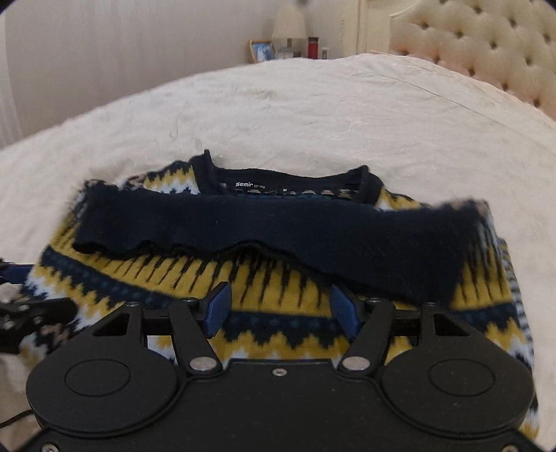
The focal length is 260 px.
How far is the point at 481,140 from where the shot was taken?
0.38 metres

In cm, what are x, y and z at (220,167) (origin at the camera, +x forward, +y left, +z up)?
(26.3, 6.8, 6.7)

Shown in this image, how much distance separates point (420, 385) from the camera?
1.79 inches

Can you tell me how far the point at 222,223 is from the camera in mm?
164

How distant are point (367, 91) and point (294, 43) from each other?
3.317 ft

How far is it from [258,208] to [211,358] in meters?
0.11

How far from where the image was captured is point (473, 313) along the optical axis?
118mm

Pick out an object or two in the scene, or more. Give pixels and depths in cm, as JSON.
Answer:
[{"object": "knitted sweater", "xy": [278, 278], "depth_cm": 15.9}, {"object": "white quilted bedspread", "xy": [312, 115], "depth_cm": 37.8}, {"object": "collar", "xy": [278, 177], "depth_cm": 23.8}]

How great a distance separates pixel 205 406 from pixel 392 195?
0.23m

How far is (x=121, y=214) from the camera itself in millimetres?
176

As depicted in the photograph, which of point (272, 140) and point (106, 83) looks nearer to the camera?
point (272, 140)

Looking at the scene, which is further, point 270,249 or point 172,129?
point 172,129

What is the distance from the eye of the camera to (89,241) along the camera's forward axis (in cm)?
16.4

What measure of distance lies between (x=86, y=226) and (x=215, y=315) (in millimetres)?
157

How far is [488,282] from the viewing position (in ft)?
0.46

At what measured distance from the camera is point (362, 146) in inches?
12.10

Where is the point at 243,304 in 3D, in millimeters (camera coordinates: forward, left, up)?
(145, 24, -42)

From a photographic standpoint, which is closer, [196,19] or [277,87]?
[277,87]
